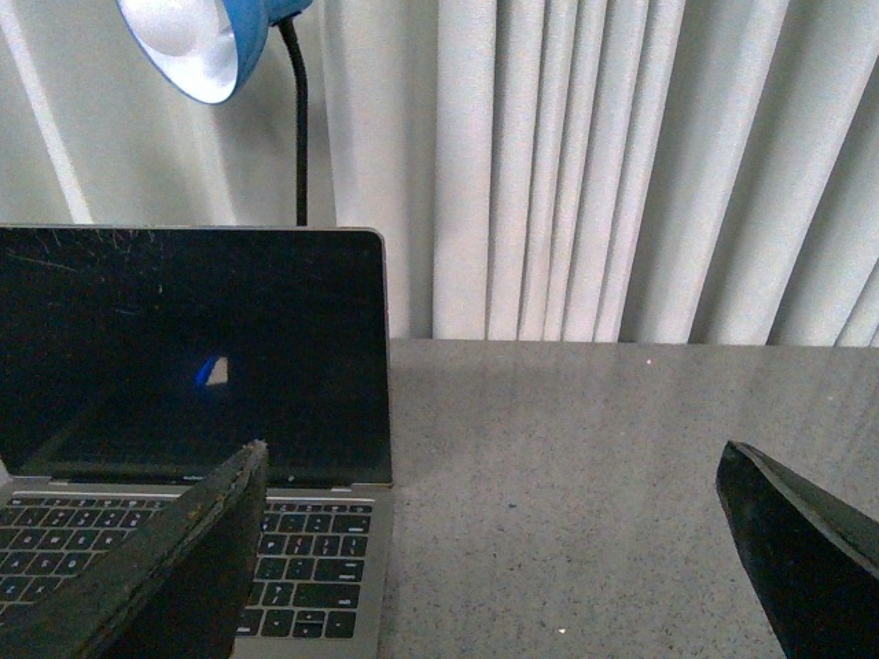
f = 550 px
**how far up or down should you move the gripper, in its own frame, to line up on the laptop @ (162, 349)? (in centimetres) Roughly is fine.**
12 cm down

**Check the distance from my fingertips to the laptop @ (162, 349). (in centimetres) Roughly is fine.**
Approximately 33 cm

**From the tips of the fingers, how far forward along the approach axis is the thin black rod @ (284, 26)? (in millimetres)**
Approximately 398 mm

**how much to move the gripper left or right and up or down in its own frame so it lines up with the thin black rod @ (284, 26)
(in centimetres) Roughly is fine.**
13 cm left, then 7 cm up

